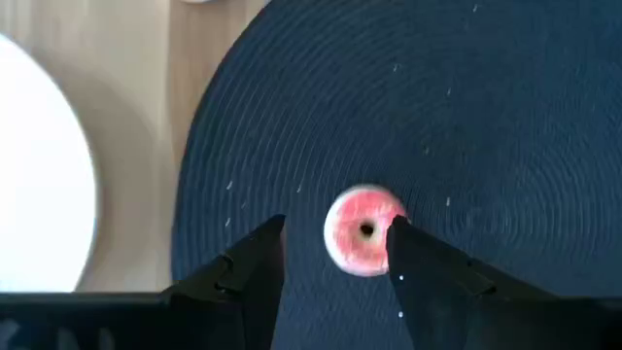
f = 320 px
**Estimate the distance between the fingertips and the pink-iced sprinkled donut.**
4 cm

